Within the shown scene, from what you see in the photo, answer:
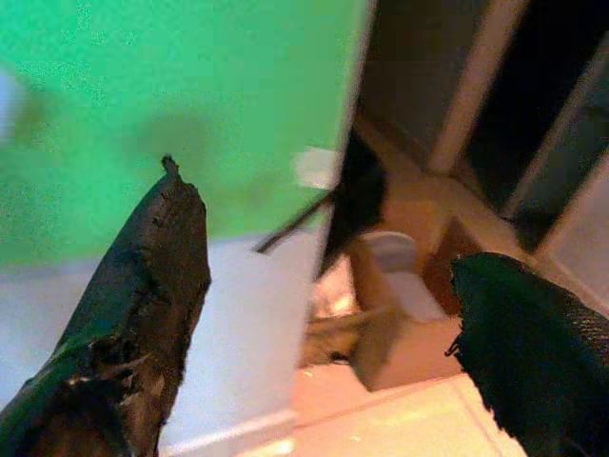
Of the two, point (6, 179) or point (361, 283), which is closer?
point (6, 179)

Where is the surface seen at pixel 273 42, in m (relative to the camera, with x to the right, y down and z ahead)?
(-0.022, -0.128, 0.267)

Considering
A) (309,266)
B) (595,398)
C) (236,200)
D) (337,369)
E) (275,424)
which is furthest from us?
(337,369)

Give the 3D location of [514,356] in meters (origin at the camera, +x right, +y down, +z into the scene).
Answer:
(0.042, 0.027, 0.077)

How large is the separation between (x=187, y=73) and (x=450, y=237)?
0.85 m

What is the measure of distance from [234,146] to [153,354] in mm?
263

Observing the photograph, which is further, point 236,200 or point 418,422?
point 418,422

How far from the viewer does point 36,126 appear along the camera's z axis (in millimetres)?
251

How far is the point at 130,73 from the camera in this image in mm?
249

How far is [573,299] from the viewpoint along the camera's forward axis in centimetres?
7.2

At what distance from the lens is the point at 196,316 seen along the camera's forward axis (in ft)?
0.26

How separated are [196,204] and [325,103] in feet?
0.81

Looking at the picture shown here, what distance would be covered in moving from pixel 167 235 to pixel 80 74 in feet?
0.73

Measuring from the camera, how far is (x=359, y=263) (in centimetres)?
87.0

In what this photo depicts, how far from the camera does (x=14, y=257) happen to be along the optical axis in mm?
312

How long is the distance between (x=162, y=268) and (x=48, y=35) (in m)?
0.23

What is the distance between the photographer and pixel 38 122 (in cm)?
25.0

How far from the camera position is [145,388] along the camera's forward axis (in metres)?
0.06

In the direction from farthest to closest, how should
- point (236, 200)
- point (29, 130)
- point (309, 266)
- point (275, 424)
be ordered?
1. point (275, 424)
2. point (309, 266)
3. point (236, 200)
4. point (29, 130)

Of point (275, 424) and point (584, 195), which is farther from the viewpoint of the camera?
point (584, 195)

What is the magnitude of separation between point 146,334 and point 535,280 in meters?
0.07

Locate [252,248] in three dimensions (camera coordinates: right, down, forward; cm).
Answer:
(-5.4, 2.4, 39.5)

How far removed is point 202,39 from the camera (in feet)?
0.82
